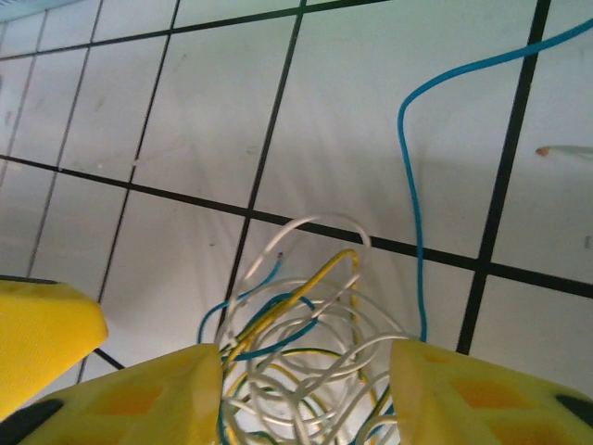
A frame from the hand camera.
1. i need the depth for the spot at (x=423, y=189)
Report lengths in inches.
5.1in.
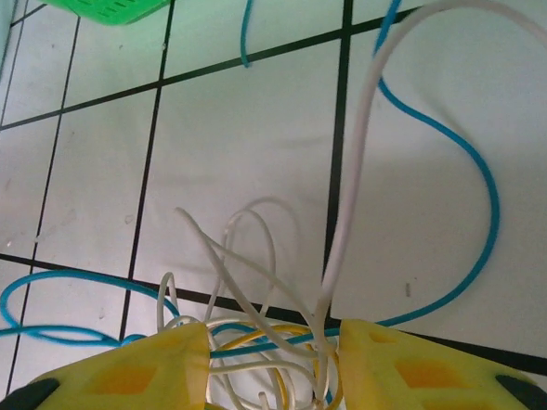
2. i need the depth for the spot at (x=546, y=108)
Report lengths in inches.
3.7in.
